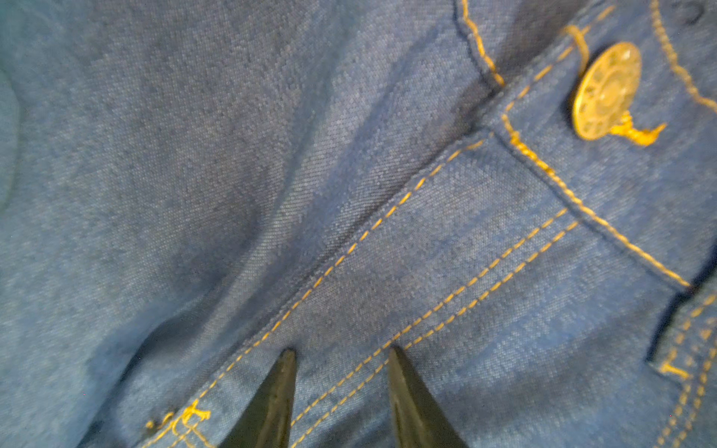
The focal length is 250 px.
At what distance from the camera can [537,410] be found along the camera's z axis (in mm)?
88

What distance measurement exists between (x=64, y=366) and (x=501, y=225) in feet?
0.570

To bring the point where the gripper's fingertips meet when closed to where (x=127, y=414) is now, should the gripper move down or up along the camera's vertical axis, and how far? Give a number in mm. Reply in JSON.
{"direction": "down", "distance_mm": 26}

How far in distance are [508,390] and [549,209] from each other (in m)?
0.063

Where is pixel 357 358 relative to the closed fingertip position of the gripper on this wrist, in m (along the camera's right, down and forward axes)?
(0.007, -0.001, 0.000)

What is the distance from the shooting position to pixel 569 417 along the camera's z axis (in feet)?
0.282

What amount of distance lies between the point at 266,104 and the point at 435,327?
96 mm

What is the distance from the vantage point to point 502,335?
8.7cm

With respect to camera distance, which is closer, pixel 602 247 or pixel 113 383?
pixel 602 247

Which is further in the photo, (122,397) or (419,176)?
(122,397)

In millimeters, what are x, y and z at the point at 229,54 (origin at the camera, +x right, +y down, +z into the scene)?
(-38, -53, 86)

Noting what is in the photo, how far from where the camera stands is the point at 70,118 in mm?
96

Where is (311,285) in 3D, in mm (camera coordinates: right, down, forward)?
(-11, 23, 92)

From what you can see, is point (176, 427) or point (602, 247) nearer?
point (602, 247)

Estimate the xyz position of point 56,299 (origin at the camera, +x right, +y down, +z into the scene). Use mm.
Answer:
(-113, 30, 99)

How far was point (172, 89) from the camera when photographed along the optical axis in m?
0.090

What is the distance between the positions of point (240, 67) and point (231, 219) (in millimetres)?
50

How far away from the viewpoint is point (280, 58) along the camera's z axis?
3.33 inches

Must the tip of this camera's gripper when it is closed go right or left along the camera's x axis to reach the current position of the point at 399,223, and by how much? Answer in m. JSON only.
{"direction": "right", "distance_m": 0.021}

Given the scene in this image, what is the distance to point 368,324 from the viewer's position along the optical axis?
9.3 cm

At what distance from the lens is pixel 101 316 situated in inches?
3.90

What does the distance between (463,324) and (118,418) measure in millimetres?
145

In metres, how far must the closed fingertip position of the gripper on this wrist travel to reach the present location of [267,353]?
0.027

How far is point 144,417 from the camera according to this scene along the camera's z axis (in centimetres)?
10.4

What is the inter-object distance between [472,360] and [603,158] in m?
0.073
